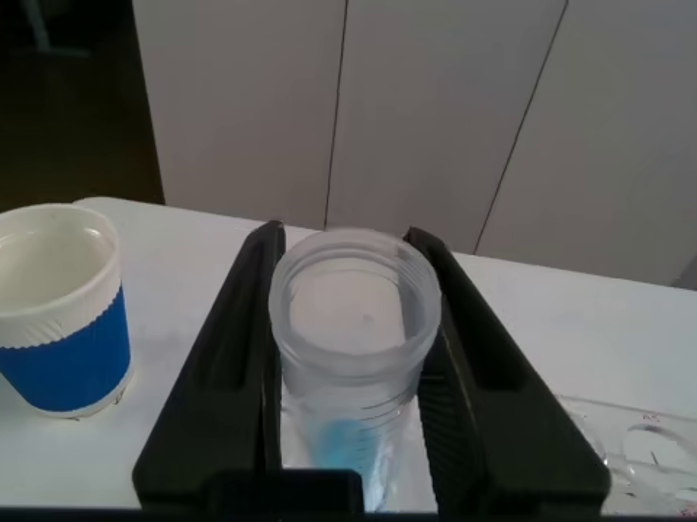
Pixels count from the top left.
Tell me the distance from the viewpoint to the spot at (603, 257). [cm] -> 104.1 cm
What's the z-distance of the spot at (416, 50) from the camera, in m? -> 0.938 m
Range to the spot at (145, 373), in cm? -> 25.3 cm
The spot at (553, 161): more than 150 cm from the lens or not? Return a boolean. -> false
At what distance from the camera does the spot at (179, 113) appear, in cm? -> 95.8 cm
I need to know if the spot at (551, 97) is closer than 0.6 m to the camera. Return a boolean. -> false
